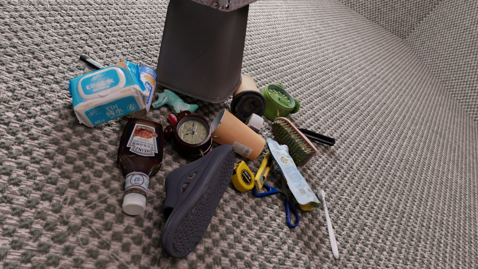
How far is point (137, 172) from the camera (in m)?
0.593
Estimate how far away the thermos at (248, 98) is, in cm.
92.0
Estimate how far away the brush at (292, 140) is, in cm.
91.8
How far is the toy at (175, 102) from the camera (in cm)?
78.6
